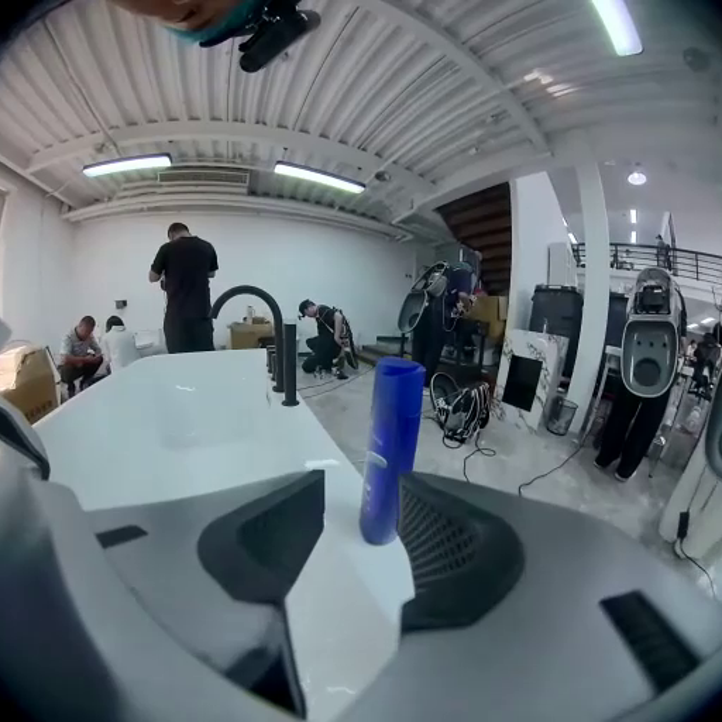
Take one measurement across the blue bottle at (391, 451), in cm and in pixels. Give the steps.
Physical span ≈ 3.6 cm
Edge pixels: (368, 449), (414, 454)
Apparent span = √((414 - 368)² + (454 - 449)²) = 46 px
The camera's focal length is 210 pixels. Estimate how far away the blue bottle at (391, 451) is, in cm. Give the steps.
Distance from the camera = focal length · physical span / apparent span = 210 · 3.6 / 46 = 16.4 cm
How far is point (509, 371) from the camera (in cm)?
162.5
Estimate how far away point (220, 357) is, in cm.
108.8
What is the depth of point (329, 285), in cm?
389.3
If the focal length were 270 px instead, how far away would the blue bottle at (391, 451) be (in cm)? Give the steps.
Distance from the camera = focal length · physical span / apparent span = 270 · 3.6 / 46 = 21.1 cm
